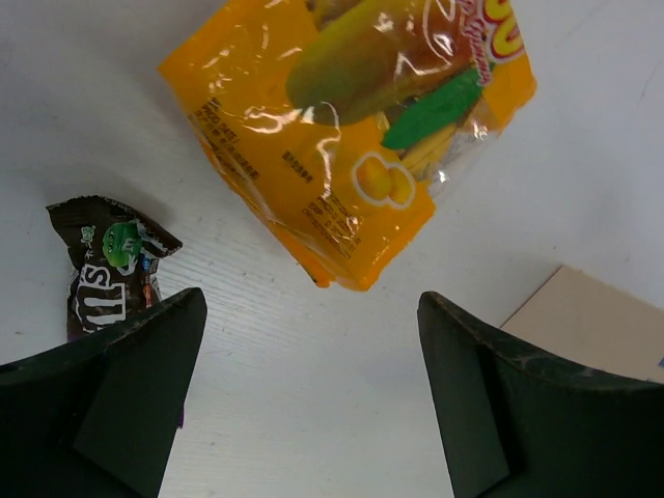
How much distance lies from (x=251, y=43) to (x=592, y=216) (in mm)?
363

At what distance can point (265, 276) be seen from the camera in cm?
25.2

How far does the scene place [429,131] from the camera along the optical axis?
7.16 inches

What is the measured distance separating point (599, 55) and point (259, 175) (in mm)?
307

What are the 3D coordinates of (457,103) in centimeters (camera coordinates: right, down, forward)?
(6.0, -6.7, 18.2)

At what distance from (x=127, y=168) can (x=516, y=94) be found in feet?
0.64

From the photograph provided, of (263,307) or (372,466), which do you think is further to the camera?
(372,466)

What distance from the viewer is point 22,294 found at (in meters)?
0.20

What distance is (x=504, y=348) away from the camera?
8.9cm

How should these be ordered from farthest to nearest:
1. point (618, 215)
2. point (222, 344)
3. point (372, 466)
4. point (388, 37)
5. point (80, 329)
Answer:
point (618, 215) → point (372, 466) → point (222, 344) → point (80, 329) → point (388, 37)

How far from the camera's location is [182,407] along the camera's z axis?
129 millimetres

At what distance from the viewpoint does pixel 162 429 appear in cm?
11.3

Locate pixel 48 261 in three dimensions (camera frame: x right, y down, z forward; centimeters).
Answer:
(-13.6, 0.4, 19.9)

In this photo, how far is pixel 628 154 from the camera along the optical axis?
36.3cm

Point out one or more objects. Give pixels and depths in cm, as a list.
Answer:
- orange crinkly bag (353, 135): 16.3 cm

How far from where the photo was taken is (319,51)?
0.14m

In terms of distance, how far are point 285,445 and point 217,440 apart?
5.5 cm

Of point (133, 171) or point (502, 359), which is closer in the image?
point (502, 359)
